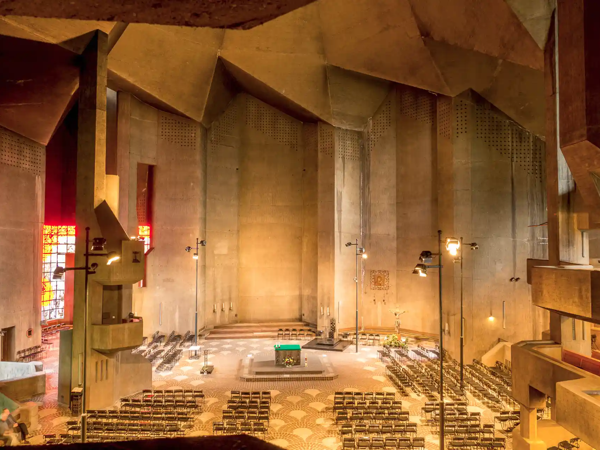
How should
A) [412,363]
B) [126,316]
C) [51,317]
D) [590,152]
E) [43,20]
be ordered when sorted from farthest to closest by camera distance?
[51,317]
[412,363]
[126,316]
[43,20]
[590,152]

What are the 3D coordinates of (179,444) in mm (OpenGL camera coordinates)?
(-581, -1057, -2015)

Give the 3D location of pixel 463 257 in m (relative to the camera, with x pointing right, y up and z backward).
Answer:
(7.79, -1.57, -19.95)

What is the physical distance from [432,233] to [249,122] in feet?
42.6

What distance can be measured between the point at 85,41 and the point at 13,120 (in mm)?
6022

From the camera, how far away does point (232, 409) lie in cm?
1241

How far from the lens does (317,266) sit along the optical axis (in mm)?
25153

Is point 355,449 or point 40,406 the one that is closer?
point 355,449

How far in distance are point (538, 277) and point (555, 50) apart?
691 cm

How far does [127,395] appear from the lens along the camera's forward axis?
581 inches

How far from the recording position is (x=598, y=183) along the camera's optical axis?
27.5 ft

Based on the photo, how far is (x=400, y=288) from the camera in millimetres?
24248

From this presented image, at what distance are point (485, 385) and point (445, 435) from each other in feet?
15.9

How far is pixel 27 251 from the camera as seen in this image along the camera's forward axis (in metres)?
18.2

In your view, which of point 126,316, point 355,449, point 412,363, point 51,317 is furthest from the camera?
point 51,317

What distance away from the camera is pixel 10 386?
13.1 meters

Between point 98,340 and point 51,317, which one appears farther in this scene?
point 51,317

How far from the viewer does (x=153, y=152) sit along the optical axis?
75.5 ft

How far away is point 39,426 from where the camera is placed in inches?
483

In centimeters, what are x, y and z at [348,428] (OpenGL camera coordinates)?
(133, -559, -1152)

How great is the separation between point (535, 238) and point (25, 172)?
77.5ft

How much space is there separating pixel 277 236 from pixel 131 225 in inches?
350

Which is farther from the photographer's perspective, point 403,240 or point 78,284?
point 403,240
